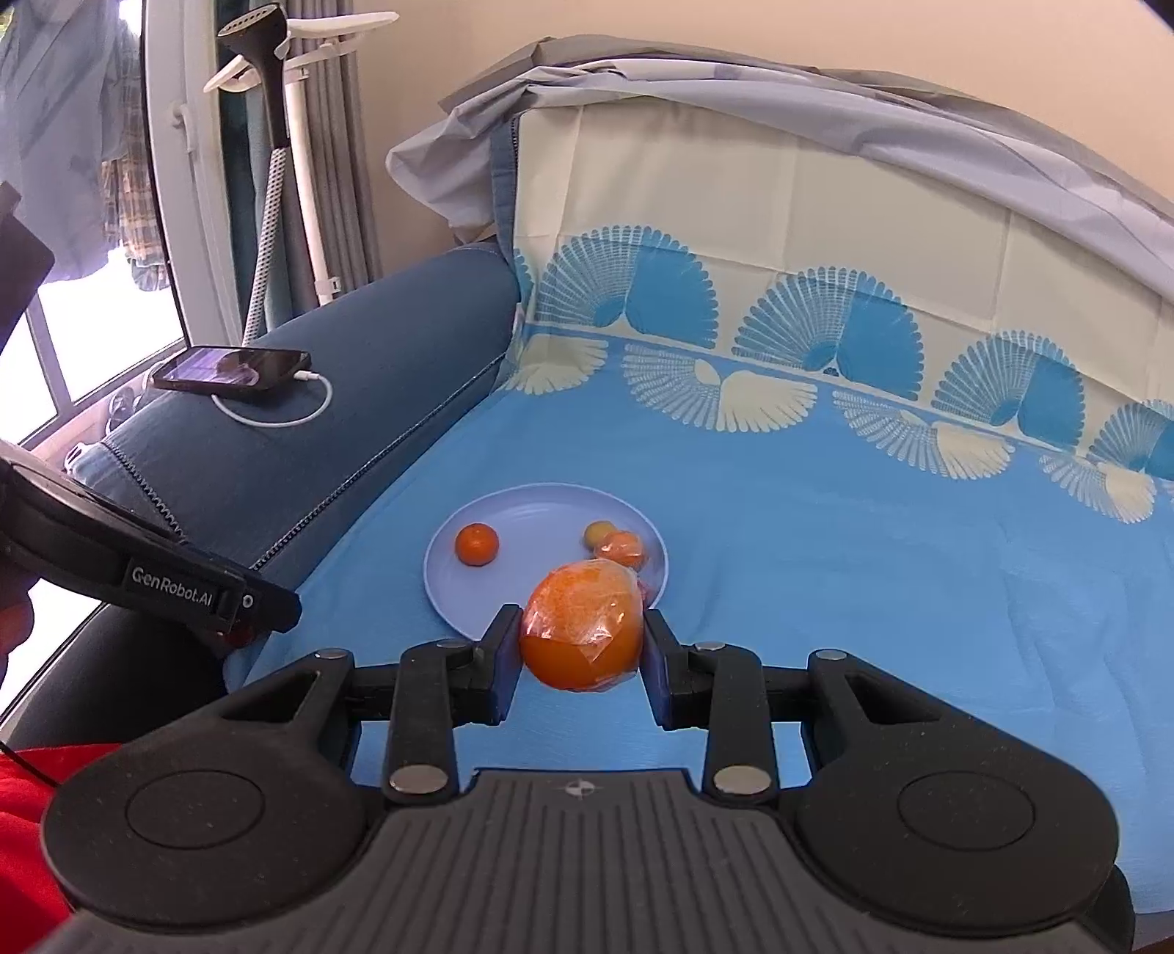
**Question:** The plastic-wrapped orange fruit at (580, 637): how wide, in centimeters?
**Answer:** 2.9

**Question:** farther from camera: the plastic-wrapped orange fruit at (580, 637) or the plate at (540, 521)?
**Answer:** plate

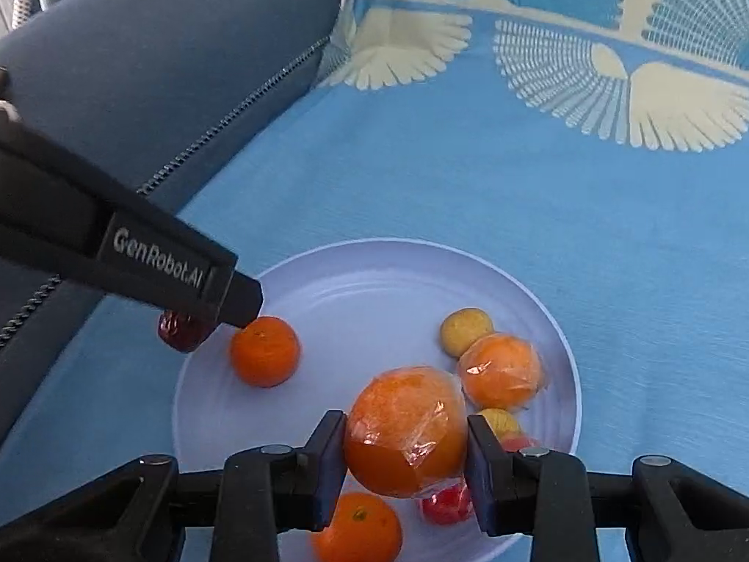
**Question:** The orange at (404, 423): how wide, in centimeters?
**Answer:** 2.9

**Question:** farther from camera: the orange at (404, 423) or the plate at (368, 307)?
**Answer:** plate

